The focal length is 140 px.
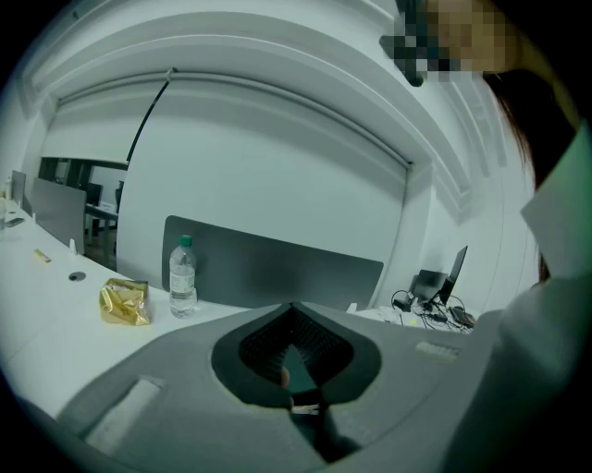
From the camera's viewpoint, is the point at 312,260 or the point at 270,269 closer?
the point at 270,269

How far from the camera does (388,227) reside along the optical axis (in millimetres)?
893

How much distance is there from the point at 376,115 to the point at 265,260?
0.987m

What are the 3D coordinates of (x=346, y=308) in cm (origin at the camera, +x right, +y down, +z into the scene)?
(22.2, 31.5, 53.8)

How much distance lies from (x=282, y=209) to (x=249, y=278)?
0.387 meters

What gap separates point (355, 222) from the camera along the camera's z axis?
80.6 cm

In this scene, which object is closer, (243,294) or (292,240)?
(243,294)

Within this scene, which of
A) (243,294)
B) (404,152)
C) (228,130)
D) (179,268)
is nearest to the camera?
(179,268)

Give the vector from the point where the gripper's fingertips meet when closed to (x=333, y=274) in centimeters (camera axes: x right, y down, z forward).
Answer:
(13.2, 9.1, 37.3)

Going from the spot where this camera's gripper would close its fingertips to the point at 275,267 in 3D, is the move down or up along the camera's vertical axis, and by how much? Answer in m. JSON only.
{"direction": "down", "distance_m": 0.047}

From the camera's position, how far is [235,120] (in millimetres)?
555

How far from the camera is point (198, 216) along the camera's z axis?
573mm

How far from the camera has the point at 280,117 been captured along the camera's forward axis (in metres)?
0.613

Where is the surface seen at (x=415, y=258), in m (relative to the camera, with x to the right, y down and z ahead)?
(0.818, 0.157, 0.761)

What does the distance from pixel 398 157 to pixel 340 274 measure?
1.009 metres

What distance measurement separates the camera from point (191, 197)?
0.553 meters

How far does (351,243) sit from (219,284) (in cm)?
73.0

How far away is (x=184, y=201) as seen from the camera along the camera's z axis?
545mm

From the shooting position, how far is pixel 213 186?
22.65 inches

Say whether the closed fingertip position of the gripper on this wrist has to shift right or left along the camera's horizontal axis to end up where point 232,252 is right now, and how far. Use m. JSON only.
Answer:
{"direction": "left", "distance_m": 0.184}

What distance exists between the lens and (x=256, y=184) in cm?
62.9

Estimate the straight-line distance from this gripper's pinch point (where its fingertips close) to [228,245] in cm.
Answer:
32.5

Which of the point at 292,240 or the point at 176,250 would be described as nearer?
the point at 176,250

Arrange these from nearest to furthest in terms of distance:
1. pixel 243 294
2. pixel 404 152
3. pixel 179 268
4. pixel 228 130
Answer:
pixel 179 268 < pixel 243 294 < pixel 228 130 < pixel 404 152

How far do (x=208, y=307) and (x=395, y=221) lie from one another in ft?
3.956

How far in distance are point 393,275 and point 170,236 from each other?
1249 mm

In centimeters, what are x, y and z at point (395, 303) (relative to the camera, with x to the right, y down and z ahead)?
(55.7, 38.0, 62.7)
